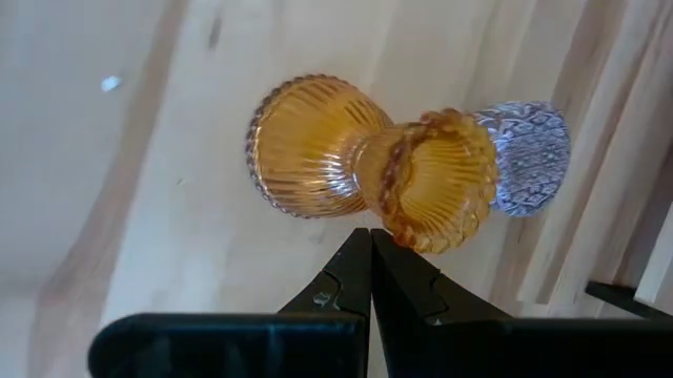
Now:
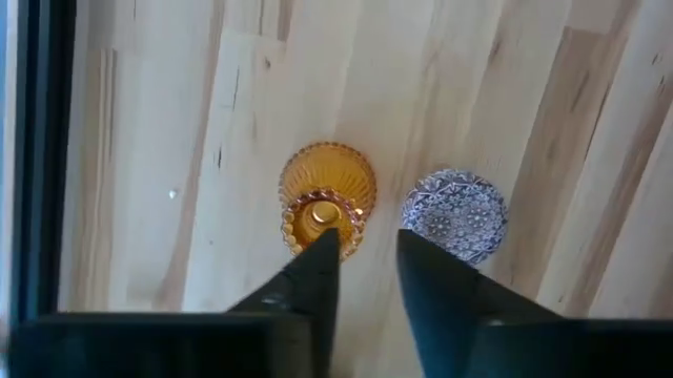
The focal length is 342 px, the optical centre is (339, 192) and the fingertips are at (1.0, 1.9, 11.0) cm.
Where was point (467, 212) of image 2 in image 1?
[544, 148]
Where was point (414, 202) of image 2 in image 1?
[501, 130]
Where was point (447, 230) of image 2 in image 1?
[525, 168]
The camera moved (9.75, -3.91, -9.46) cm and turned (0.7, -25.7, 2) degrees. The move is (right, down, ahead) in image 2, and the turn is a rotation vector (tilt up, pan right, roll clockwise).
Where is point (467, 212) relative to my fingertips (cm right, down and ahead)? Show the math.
Match in image 1: (544, 148)
Lens distortion: small
With the camera's turn undone = (544, 148) rotated by (-0.7, 25.7, -2) degrees = (854, 114)
Shift in x = 854 − 467 = 387 px
Pixels from centre = 854 − 339 = 515 px
Depth = (focal length × move right − pixels from centre × move ahead) ÷ shift = (342 × 9.75 − 515 × (-9.46)) ÷ 387 = (3334.5 − (-4871.9)) ÷ 387 = 8206.4 ÷ 387 = 21.2 cm
Right of the camera = (x − centre x) × depth ÷ focal length = (467 − 339) × 21.2 ÷ 342 = 7.9 cm
Down from the camera = (y − centre y) × depth ÷ focal length = (212 − 192) × 21.2 ÷ 342 = 1.2 cm
From the fingertips = (right, down, depth) − fingertips = (7.9, 1.2, 21.2) − (1.0, 1.9, 11.0) = (6.9, -0.7, 10.2) cm
Between the fingers? no
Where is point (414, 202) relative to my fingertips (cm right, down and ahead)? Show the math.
Match in image 1: (501, 130)
Lens distortion: small
With the camera's turn undone = (501, 130) rotated by (-0.7, 25.7, -2) degrees = (757, 97)
Shift in x = 757 − 414 = 343 px
Pixels from centre = 757 − 339 = 418 px
Depth = (focal length × move right − pixels from centre × move ahead) ÷ shift = (342 × 9.75 − 418 × (-9.46)) ÷ 343 = (3334.5 − (-3954.28)) ÷ 343 = 7288.78 ÷ 343 = 21.3 cm
Right of the camera = (x − centre x) × depth ÷ focal length = (414 − 339) × 21.3 ÷ 342 = 4.7 cm
Down from the camera = (y − centre y) × depth ÷ focal length = (202 − 192) × 21.3 ÷ 342 = 0.6 cm
From the fingertips = (right, down, depth) − fingertips = (4.7, 0.6, 21.3) − (1.0, 1.9, 11.0) = (3.7, -1.3, 10.3) cm
Between the fingers? no
